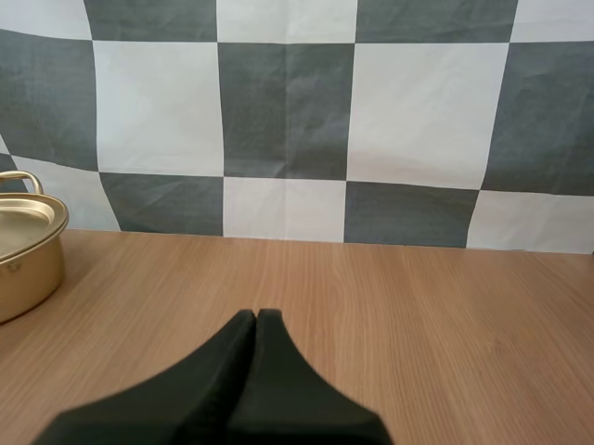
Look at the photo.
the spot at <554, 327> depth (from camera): 33.2 centimetres
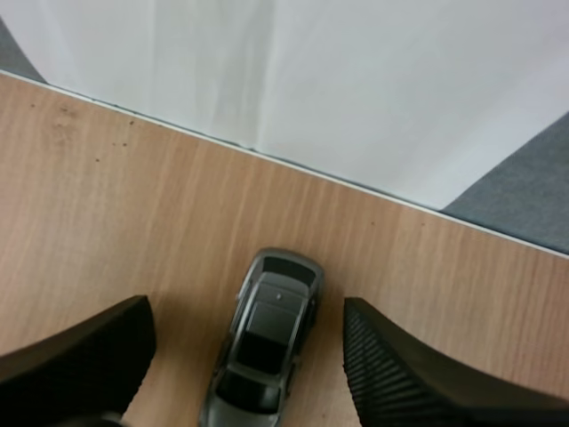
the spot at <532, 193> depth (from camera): 10.9 centimetres
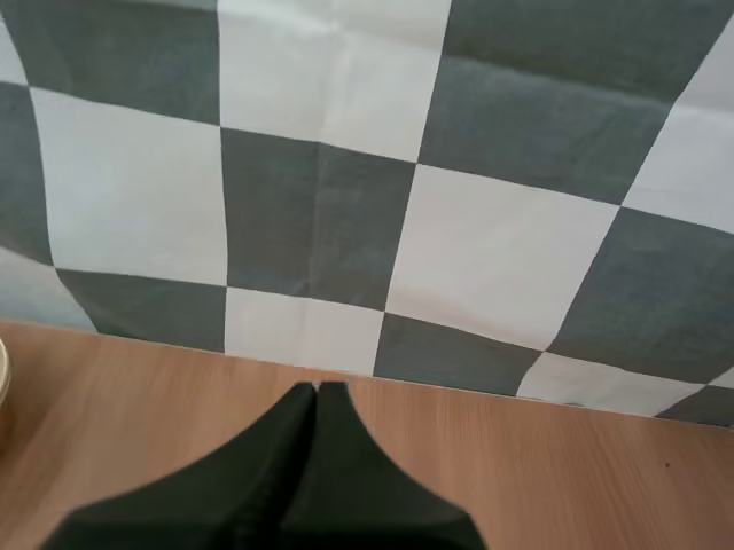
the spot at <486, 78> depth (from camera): 29.3 centimetres
